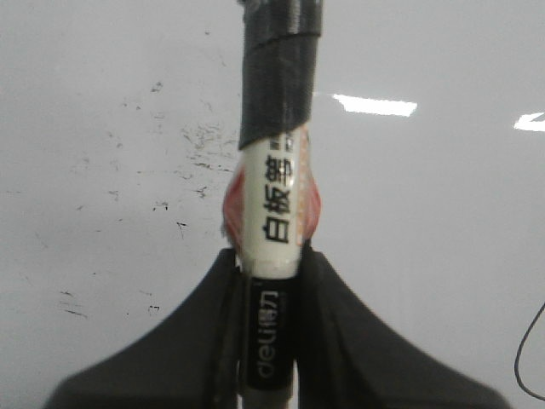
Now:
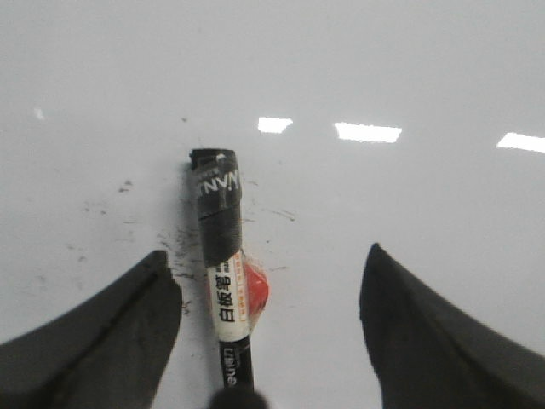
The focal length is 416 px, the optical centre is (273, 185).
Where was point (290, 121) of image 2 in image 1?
hidden
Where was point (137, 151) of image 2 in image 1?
[167, 57]
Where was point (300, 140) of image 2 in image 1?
hidden
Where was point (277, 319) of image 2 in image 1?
hidden
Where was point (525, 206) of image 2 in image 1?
[492, 125]
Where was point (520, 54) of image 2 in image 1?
out of view
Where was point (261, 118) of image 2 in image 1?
hidden
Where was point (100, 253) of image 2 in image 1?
[134, 141]
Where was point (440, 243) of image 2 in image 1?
[417, 152]
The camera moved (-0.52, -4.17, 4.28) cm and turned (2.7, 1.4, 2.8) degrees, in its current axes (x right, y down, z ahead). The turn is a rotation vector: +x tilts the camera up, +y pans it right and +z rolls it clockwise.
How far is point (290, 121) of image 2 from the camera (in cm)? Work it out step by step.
Match in image 1: hidden, so can't triangulate
Depth ≈ 19.9 cm
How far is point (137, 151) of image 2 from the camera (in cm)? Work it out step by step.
Match in image 1: (167, 57)
Lens distortion: small
Without the rotation = (167, 57) rotated by (-2.7, -1.4, -2.8) degrees = (152, 83)
Shift in y = 83 − 151 = -68 px
Pixels from centre = 83 − 185 = -102 px
Depth = (focal length × move down − pixels from centre × move ahead) ÷ shift = (416 × (-4.17) − (-102) × 4.28) ÷ (-68) = (-1734.72 − (-436.56)) ÷ (-68) = -1298.16 ÷ (-68) = 19.1 cm
